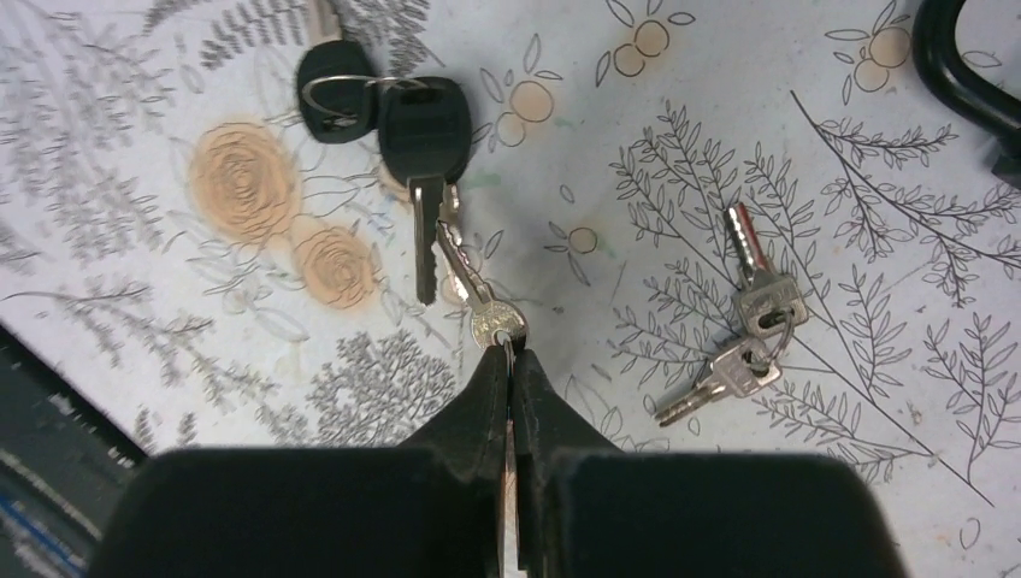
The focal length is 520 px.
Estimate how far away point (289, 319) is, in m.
0.180
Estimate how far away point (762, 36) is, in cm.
13.8
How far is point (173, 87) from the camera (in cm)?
16.7
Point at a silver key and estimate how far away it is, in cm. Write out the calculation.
Position in the image: (735, 379)
Endpoints: (656, 419), (768, 353)
Size in the image = sqrt((768 - 656)^2 + (419 - 353)^2) = 130 px
Actual size: about 3.9 cm
Distance from the camera = focal length * actual size / size in the image = 520 * 3.9 / 130 = 15.6 cm
